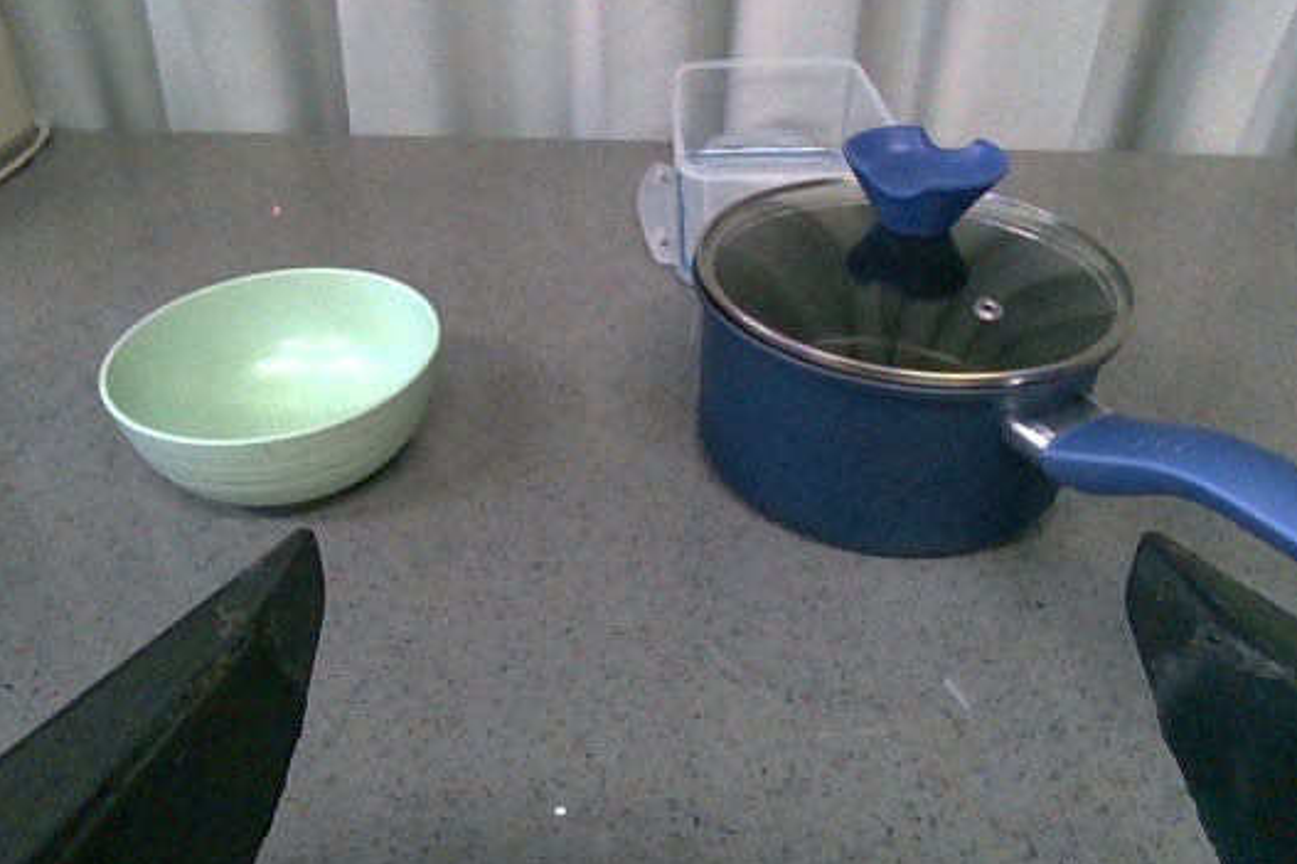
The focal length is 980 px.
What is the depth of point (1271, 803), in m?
0.080
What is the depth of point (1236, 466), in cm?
26.8
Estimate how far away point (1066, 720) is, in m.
0.311
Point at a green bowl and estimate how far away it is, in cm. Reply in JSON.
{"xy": [267, 387], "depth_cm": 44.8}
